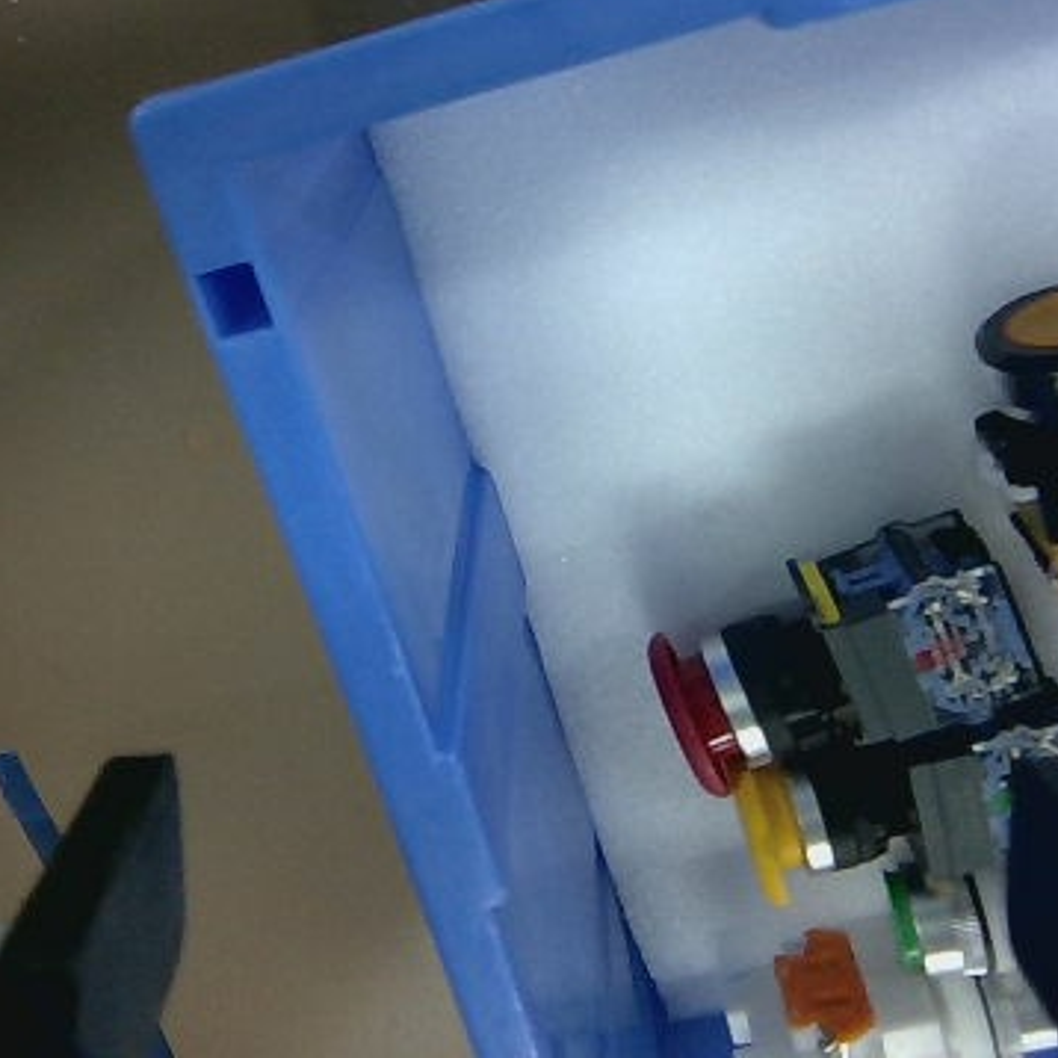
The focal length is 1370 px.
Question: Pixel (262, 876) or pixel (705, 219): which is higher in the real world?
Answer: Pixel (705, 219) is higher.

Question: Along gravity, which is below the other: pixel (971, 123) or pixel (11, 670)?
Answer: It's pixel (11, 670).

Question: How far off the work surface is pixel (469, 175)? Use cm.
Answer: It's 3 cm up.

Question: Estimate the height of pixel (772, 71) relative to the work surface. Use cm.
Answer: It's 3 cm up.

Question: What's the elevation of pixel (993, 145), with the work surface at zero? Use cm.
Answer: It's 3 cm up.

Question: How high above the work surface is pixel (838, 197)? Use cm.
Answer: Its height is 3 cm.

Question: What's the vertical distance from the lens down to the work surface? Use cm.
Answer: The camera is at 32 cm.

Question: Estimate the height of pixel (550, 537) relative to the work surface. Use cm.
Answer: Its height is 3 cm.

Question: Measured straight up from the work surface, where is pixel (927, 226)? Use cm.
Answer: Its height is 3 cm.

